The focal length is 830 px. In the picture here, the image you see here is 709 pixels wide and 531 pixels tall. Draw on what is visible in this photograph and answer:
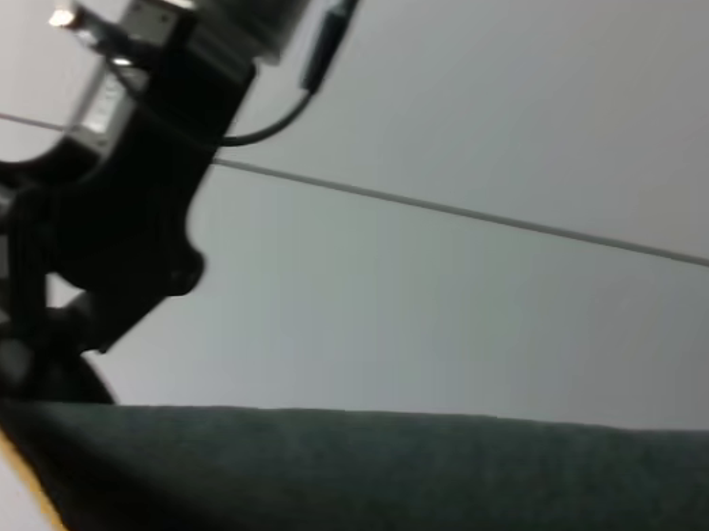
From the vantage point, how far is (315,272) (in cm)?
59.7

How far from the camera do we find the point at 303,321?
1.901 ft

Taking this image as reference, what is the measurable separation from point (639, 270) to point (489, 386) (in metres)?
0.13

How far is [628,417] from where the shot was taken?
1.705 ft

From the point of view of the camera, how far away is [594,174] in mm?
609

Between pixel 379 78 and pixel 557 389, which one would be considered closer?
pixel 557 389

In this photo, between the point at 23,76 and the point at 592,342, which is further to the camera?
the point at 23,76

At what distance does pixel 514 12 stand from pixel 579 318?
281 millimetres

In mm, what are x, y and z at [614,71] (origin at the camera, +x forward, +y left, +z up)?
(651, -200, 150)

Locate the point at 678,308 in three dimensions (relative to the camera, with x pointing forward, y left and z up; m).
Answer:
(0.550, -0.208, -0.028)

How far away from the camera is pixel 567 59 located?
66.3 cm

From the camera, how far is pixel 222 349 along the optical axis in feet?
1.89

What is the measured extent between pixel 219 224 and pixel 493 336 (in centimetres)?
22.2

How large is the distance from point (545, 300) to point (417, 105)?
0.20 m

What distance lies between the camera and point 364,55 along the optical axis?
2.271 feet

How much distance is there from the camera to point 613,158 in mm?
613

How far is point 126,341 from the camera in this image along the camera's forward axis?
0.59 m

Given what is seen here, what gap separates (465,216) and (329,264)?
10.4 centimetres

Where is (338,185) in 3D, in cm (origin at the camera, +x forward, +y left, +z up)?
(63.3, 1.2, 6.2)

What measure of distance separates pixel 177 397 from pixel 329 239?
6.18 inches
